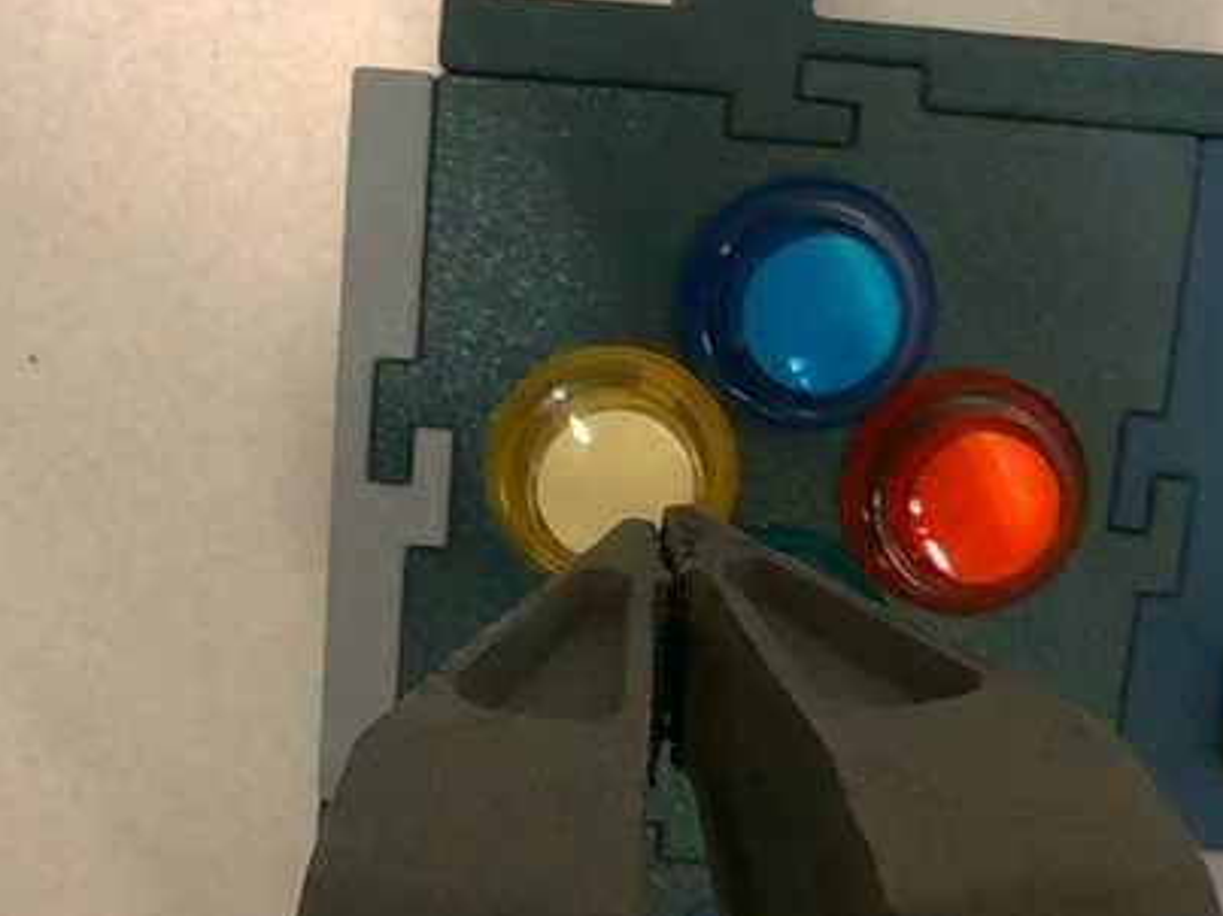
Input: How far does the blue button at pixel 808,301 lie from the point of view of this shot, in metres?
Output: 0.160 metres
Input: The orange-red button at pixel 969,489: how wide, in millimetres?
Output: 31 millimetres
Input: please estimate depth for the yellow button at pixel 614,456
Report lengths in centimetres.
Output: 16.2 centimetres
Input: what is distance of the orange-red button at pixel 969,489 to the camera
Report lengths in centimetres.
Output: 16.3 centimetres
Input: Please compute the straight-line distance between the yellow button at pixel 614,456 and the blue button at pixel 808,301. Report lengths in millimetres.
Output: 31 millimetres
